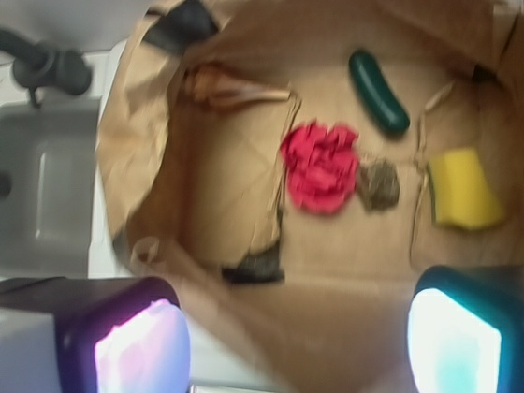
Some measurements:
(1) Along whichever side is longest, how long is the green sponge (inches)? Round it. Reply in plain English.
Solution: Measured along its longest side, the green sponge is about 2 inches.
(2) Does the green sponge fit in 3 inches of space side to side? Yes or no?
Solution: yes
